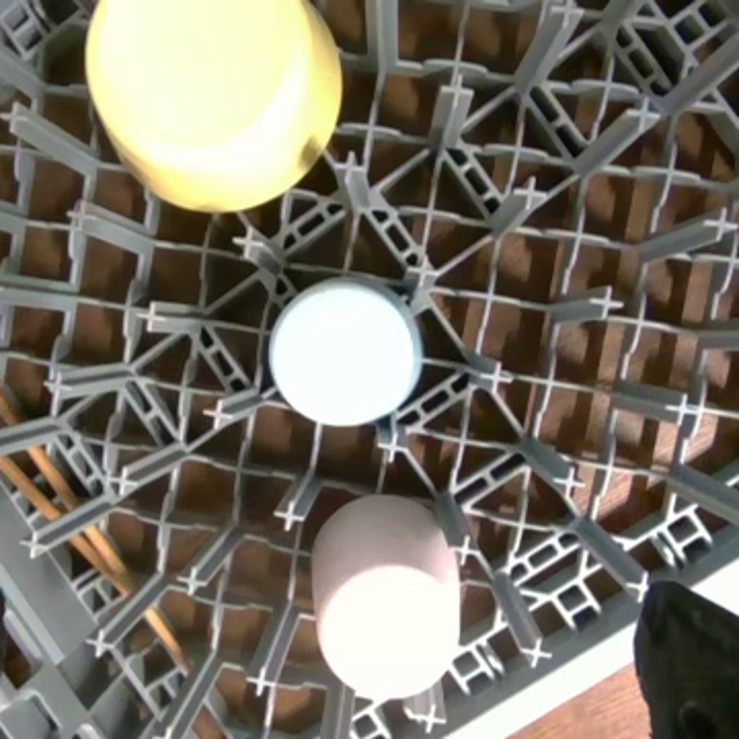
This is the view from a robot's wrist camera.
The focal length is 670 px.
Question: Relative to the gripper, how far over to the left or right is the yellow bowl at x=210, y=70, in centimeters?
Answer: Left 4.6 centimeters.

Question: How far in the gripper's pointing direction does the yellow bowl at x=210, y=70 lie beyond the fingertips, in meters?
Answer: 0.235 meters.

